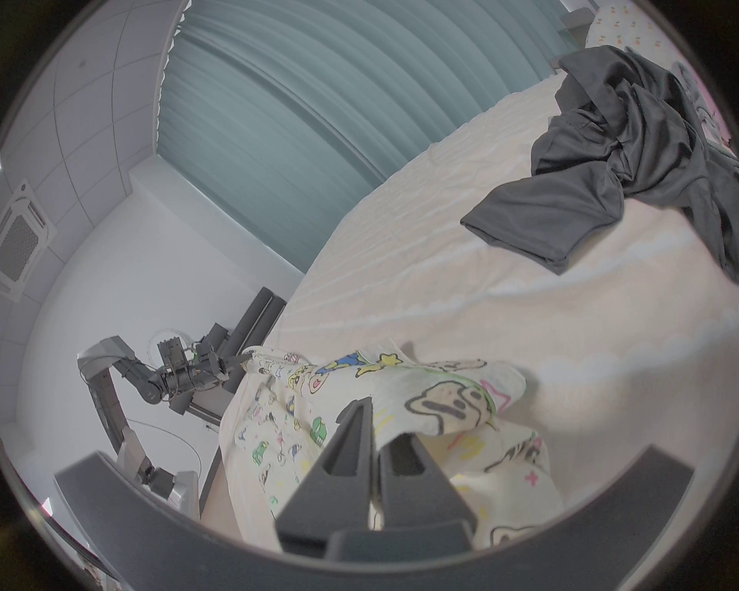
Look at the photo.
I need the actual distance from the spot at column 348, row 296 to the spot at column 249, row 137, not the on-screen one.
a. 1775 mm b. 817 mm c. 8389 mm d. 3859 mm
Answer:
a. 1775 mm
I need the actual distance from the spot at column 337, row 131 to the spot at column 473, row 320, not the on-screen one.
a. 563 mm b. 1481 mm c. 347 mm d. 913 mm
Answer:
b. 1481 mm
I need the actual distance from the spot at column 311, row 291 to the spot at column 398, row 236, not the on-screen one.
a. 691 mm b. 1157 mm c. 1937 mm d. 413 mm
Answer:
d. 413 mm
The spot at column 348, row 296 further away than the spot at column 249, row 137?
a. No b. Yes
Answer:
a. No
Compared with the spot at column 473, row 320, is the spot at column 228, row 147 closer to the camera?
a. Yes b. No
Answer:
b. No
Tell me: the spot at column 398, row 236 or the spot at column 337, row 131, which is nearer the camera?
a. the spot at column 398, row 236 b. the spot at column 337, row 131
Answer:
a. the spot at column 398, row 236
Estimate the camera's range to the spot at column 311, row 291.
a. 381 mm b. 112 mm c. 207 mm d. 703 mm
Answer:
d. 703 mm
